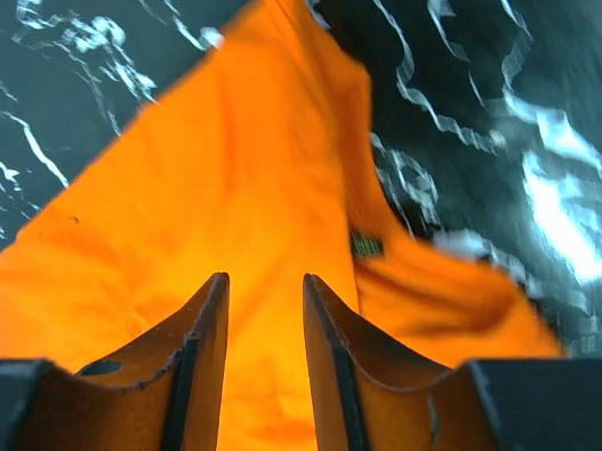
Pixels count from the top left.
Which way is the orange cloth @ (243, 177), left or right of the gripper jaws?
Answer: Left.
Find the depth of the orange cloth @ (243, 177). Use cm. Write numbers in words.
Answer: Twenty-two centimetres.
